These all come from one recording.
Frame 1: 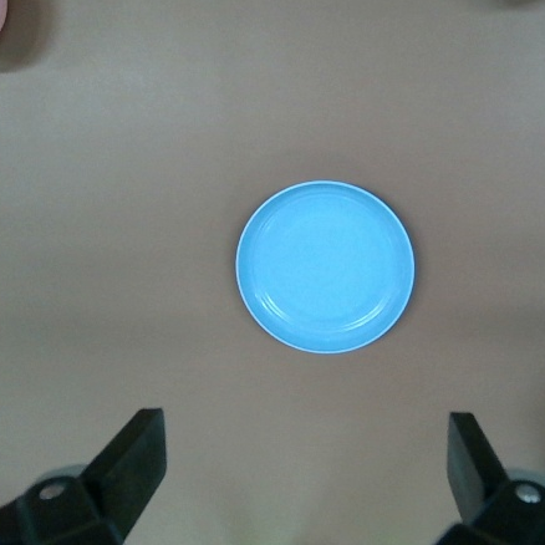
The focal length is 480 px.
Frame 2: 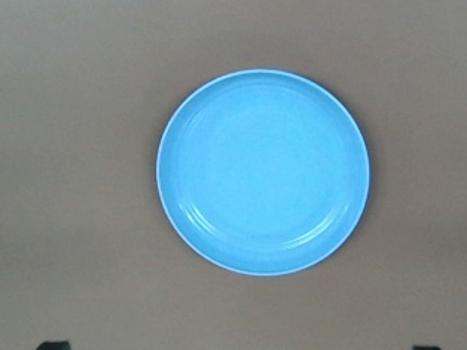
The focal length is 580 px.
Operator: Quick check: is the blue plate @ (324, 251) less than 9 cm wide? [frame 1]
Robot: No.
